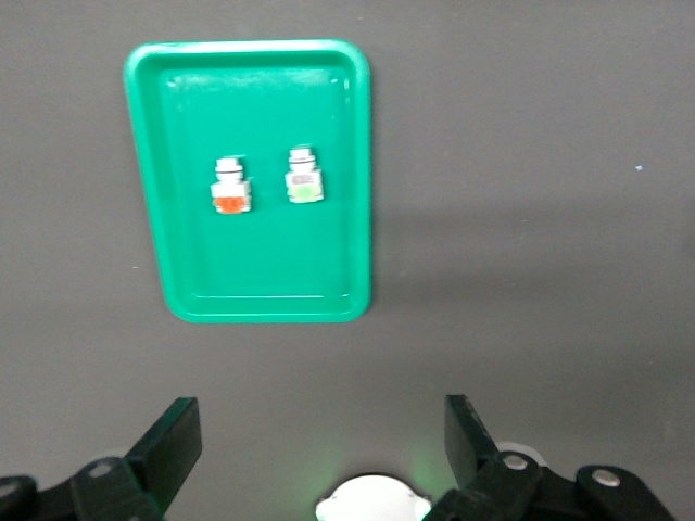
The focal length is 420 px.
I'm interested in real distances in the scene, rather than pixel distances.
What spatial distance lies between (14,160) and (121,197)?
5.13 inches

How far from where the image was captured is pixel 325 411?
0.638 metres

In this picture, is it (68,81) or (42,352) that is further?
(42,352)

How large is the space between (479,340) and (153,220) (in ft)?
1.492

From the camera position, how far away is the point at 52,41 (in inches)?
18.25

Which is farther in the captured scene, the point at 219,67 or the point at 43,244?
the point at 43,244

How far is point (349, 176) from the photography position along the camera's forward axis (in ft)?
1.668

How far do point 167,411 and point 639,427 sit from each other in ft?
2.406

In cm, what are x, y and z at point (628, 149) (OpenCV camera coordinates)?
(32.9, -13.8, 49.5)

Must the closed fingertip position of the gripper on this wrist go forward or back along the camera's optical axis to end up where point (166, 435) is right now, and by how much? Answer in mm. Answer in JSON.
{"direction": "back", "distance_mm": 40}

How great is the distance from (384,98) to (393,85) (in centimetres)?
1.7

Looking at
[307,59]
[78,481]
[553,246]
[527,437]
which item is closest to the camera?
[78,481]

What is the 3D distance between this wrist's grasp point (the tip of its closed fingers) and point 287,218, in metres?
0.393

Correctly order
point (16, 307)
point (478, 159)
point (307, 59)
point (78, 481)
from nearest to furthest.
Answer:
point (78, 481) → point (307, 59) → point (478, 159) → point (16, 307)

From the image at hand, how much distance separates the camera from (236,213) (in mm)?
501

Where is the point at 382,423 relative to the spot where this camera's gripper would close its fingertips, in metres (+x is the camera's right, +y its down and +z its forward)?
(0.059, 0.181, 0.480)

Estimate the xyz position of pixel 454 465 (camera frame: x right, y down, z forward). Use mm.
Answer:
(35, 67, 139)

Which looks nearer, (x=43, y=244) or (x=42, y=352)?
(x=43, y=244)

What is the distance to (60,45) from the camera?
46.5 cm

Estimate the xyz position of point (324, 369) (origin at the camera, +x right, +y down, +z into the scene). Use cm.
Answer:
(-3.9, 15.2, 61.0)

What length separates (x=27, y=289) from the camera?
571 mm

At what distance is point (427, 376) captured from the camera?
61.2 centimetres

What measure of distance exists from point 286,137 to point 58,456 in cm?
63.8

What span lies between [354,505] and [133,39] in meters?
0.694

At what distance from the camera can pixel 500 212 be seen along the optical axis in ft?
1.720

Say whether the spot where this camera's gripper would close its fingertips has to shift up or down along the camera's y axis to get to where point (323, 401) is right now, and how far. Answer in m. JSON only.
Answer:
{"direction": "down", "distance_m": 0.142}

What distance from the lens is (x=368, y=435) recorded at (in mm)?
652
